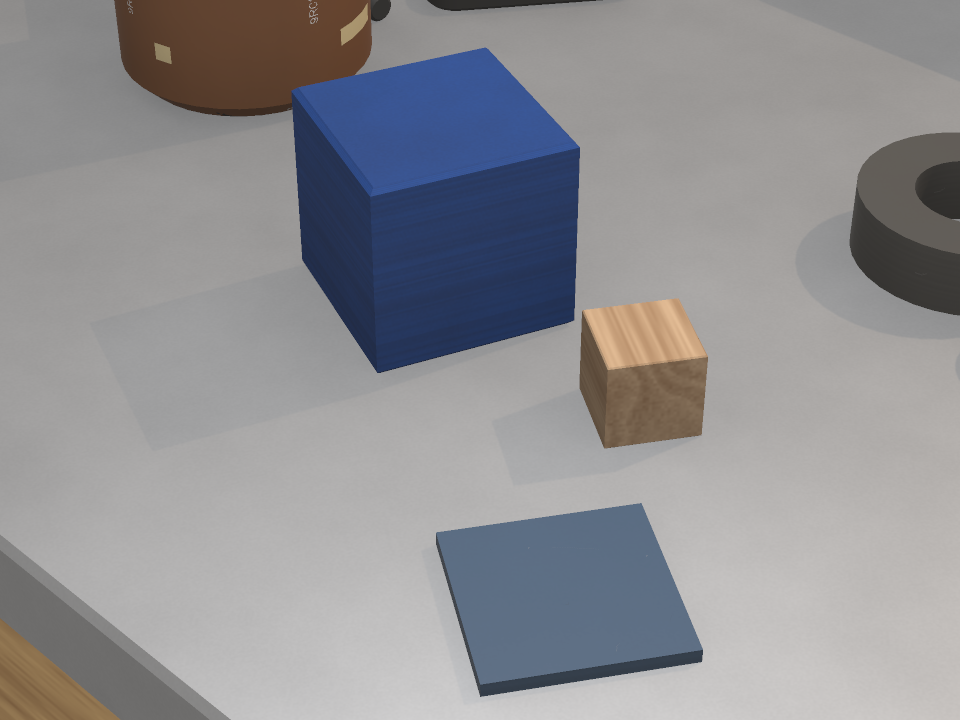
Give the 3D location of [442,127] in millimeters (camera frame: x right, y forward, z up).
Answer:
(-9, 500, 58)

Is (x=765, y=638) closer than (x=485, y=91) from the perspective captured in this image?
Yes

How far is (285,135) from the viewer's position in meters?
0.605

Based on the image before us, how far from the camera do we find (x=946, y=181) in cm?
56.0

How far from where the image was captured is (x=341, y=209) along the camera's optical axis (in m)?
0.502

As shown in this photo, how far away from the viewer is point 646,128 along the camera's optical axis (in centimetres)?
60.8

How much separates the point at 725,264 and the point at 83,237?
7.00 inches

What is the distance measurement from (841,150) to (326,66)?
6.15 inches

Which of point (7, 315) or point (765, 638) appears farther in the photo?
point (7, 315)

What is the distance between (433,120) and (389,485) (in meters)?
0.094

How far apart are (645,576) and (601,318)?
0.072 m

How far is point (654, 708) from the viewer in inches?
16.51

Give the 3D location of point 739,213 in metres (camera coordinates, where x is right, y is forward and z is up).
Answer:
(0.073, 0.571, 0.041)

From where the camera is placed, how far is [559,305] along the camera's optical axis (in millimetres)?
522

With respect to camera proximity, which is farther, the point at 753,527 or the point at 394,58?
the point at 394,58

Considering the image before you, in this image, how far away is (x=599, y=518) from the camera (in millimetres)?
461

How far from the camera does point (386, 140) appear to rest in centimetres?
49.5
